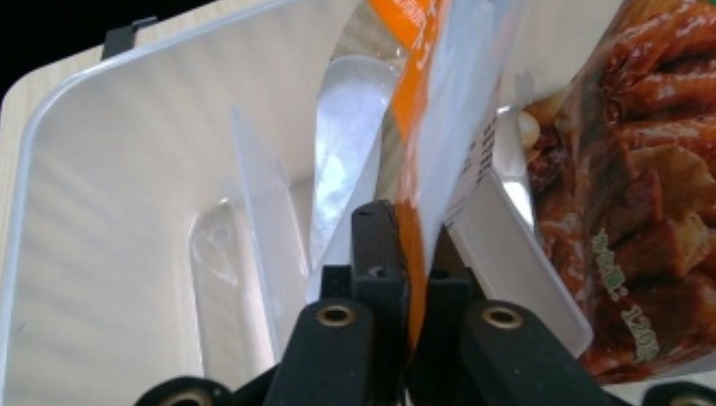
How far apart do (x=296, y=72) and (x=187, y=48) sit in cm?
4.2

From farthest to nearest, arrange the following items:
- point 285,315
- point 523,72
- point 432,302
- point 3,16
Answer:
point 3,16
point 523,72
point 285,315
point 432,302

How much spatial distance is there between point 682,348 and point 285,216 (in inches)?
6.43

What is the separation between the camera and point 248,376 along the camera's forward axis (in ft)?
0.640

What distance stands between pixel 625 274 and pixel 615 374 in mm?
28

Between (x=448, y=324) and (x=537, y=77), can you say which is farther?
(x=537, y=77)

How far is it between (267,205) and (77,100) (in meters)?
0.091

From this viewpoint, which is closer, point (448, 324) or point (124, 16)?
point (448, 324)

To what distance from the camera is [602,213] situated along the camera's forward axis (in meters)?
0.155

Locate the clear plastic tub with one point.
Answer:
(105, 213)

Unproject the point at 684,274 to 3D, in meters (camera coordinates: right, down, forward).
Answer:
(0.081, 0.018, 0.118)

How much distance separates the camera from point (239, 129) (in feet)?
0.645

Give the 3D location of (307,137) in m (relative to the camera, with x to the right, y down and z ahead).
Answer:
(-0.024, -0.030, 0.218)

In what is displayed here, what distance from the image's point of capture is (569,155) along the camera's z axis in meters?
0.188

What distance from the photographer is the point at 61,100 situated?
159mm

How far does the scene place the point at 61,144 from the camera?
0.524 ft

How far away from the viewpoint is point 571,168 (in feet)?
0.604

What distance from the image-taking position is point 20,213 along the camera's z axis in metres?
0.137
